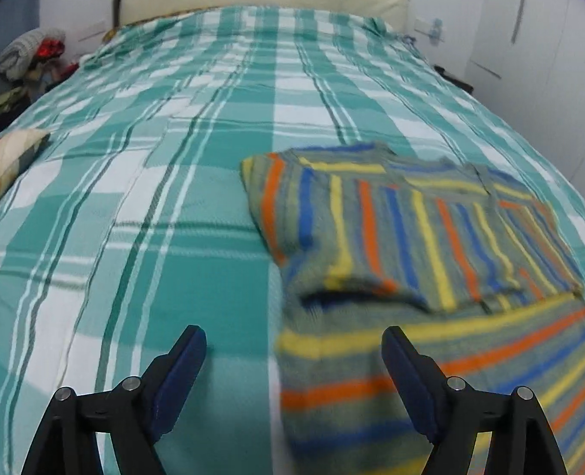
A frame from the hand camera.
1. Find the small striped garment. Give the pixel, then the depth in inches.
(x=425, y=283), 6.3 inches
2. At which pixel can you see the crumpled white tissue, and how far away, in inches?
no crumpled white tissue in view
